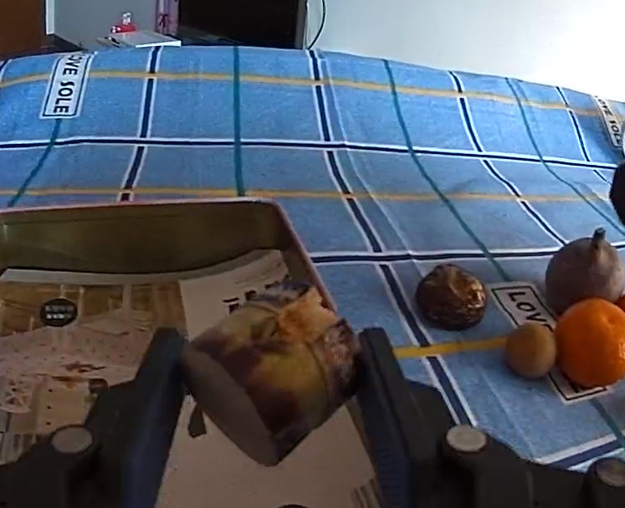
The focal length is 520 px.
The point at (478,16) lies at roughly 131.6 centimetres from the camera.
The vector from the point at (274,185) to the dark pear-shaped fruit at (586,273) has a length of 22.0 centimetres.
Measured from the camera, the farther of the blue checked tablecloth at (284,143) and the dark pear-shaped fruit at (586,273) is the blue checked tablecloth.
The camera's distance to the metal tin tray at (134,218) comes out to 24.0 centimetres.
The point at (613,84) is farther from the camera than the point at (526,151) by 62.6 centimetres.
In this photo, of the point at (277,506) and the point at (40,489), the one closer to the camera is the point at (40,489).
